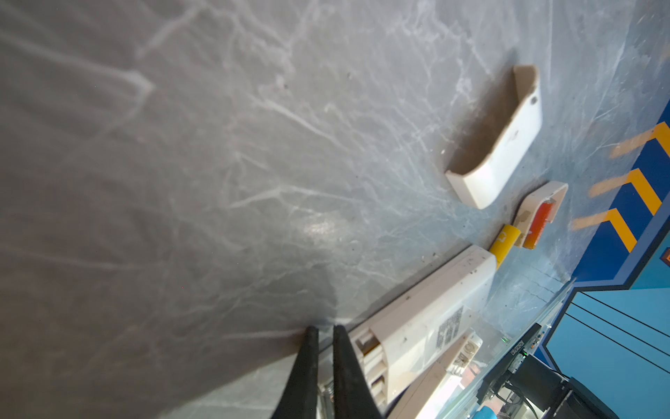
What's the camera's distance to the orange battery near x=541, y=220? approximately 18.4 cm
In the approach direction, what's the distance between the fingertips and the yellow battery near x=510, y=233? approximately 7.5 cm
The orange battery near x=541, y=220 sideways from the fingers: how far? right by 17.1 cm
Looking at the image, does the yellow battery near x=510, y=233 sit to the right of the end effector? yes
